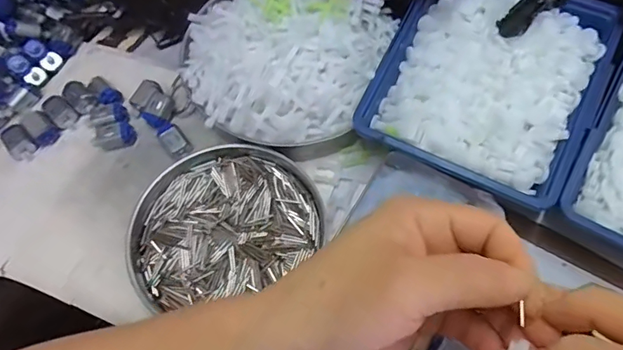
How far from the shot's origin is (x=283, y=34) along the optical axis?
341mm

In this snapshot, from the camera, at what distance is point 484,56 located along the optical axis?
1.033ft

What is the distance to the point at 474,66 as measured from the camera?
317mm

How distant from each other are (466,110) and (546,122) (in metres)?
0.052

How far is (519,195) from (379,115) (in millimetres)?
111

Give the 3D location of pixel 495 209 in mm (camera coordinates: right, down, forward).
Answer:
(132, 25, 328)

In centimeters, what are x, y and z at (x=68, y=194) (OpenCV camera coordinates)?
(-18.7, 1.5, 36.5)

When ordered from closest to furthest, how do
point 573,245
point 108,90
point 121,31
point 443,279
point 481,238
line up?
point 443,279 < point 481,238 < point 573,245 < point 108,90 < point 121,31

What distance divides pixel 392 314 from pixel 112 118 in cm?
30.1

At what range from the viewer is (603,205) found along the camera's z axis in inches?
11.33

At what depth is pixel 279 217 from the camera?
34.1 centimetres

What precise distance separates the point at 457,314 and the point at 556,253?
155 millimetres

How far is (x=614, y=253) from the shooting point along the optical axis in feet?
1.055

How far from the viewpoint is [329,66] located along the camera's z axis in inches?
13.56

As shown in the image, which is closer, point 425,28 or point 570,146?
point 570,146

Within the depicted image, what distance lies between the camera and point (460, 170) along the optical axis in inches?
12.19

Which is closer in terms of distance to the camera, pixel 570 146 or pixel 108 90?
pixel 570 146

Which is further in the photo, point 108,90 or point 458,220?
point 108,90

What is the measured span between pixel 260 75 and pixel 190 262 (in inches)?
5.68

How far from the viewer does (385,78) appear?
0.333 metres

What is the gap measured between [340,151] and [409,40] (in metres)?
0.101

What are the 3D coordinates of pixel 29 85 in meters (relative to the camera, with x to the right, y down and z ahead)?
(-0.248, -0.079, 0.414)

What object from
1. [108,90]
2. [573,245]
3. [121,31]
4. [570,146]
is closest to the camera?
[570,146]
